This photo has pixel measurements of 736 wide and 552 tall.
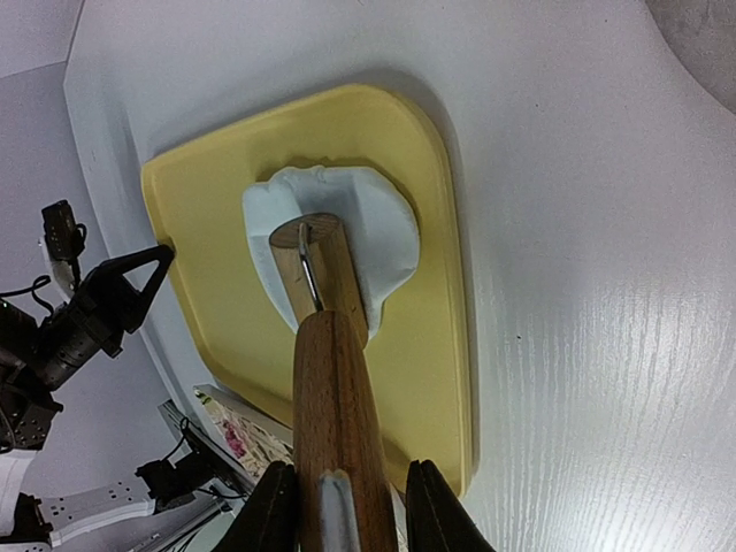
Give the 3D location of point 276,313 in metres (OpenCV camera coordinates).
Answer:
(-0.055, 0.024, 0.256)

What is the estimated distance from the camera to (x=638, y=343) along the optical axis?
107 mm

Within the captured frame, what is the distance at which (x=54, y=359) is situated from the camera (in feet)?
1.012

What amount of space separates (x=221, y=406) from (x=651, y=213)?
1.318 feet

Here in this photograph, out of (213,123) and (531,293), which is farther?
(213,123)

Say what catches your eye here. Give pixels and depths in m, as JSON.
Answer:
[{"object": "wooden roller", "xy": [327, 345], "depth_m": 0.120}, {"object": "dough", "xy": [384, 223], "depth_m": 0.149}]

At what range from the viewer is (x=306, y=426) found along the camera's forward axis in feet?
0.318

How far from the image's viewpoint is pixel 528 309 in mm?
133

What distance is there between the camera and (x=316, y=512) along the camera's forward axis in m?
0.073

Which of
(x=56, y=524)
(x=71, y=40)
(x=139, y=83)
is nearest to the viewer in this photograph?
(x=139, y=83)

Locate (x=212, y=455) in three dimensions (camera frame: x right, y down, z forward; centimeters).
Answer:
(-26.1, 31.6, 62.0)

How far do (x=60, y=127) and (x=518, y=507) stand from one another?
0.874m

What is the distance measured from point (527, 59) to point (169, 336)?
551 mm

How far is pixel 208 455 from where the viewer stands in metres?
0.628

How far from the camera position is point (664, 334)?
0.327 feet

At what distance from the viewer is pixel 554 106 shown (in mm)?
99

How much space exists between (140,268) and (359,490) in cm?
40.8

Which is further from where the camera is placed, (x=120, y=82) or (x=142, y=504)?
(x=142, y=504)
